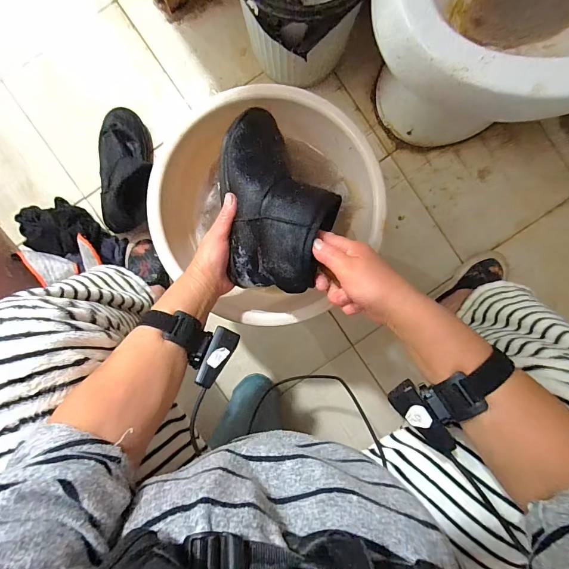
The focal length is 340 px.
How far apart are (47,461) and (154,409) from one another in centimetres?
10.0

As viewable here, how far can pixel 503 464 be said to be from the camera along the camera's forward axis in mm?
287

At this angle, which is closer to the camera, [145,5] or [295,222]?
[295,222]

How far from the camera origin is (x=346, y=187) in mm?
549

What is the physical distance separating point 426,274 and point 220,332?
52.5 centimetres

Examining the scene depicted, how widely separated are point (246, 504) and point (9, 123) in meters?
0.893

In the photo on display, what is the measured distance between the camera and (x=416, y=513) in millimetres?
263

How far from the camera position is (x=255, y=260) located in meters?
0.418

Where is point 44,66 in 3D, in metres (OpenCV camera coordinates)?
(-0.515, -0.467, 0.736)

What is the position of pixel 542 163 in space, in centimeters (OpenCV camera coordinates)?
(56.3, -26.5, 74.9)

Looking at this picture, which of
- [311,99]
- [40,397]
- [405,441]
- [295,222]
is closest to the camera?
[40,397]

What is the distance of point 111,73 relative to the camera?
0.742m

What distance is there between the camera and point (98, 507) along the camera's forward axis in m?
0.221

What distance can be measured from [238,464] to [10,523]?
0.508 ft

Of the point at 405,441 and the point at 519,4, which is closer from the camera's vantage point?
the point at 405,441

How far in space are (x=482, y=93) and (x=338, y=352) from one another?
1.795 feet

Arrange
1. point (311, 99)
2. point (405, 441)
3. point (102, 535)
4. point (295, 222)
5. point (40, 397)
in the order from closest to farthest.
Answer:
point (102, 535) < point (40, 397) < point (295, 222) < point (405, 441) < point (311, 99)

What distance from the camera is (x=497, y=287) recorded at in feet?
1.748

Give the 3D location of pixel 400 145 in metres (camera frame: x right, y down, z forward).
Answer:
(0.252, -0.301, 0.745)

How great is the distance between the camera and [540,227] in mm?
752

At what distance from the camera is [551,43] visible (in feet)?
1.735

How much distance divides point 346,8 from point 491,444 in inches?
22.42

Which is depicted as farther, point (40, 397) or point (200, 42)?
point (200, 42)
